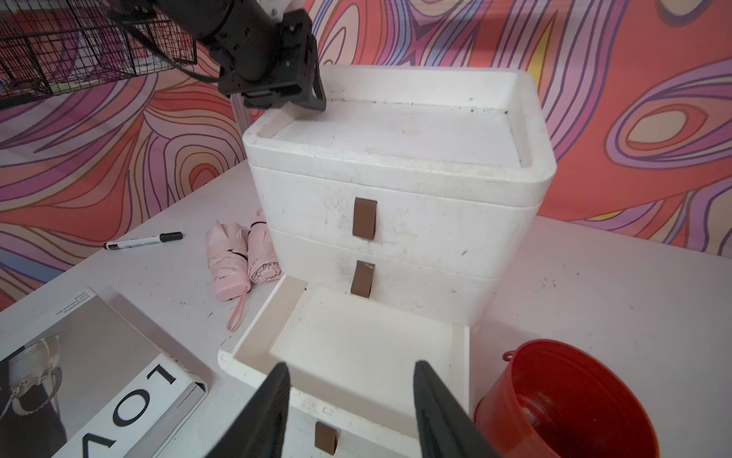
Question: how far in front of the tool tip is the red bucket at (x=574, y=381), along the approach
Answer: Approx. 9.5 cm.

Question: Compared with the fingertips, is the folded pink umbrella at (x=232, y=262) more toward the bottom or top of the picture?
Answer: The folded pink umbrella at (x=232, y=262) is nearer the top of the picture than the fingertips.

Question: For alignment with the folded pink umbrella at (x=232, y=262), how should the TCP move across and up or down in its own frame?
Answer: Go 20.8 cm left and 15.4 cm down.

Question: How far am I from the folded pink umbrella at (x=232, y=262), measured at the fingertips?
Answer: Looks like 39.6 cm.

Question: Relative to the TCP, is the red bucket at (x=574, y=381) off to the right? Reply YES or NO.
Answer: YES.

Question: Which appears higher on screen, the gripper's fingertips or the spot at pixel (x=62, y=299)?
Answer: The spot at pixel (x=62, y=299) is higher in the shot.

